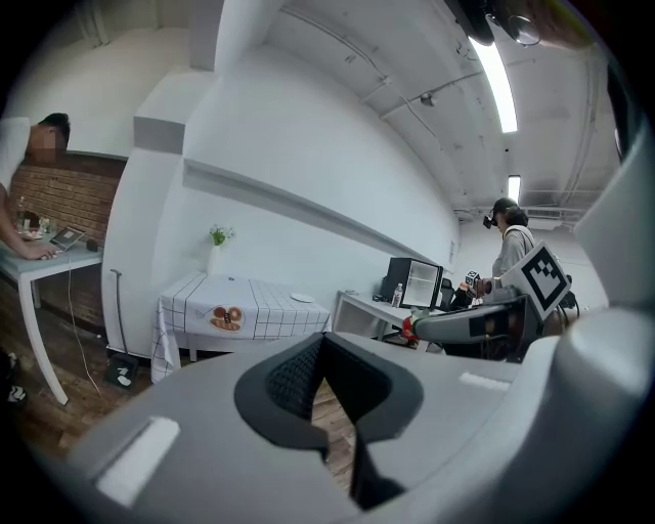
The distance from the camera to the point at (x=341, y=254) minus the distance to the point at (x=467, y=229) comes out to -2.2m.
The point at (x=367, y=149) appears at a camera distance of 1.5m.
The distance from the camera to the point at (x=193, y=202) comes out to 0.8m.
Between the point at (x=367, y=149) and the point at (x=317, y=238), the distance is 1.2m.
